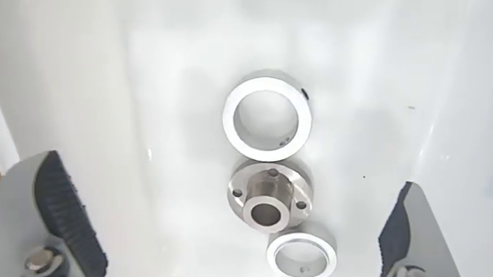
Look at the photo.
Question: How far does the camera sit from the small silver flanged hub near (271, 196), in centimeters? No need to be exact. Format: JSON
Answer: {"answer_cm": 20}

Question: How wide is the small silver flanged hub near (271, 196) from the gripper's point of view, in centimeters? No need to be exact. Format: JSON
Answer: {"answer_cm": 5}

